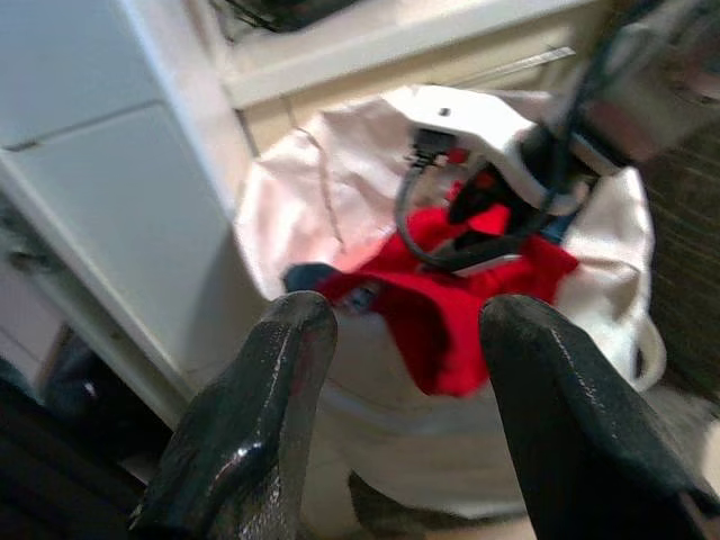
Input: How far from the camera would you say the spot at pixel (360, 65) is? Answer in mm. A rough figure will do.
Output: about 578 millimetres
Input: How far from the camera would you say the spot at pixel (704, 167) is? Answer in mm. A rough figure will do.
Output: about 479 millimetres
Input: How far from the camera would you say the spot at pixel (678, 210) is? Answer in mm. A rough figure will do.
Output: about 504 millimetres
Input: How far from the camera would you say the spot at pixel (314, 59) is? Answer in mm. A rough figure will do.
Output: about 565 millimetres
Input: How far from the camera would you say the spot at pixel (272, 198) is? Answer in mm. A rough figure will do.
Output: about 483 millimetres
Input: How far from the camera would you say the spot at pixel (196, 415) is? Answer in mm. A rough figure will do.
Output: about 63 millimetres
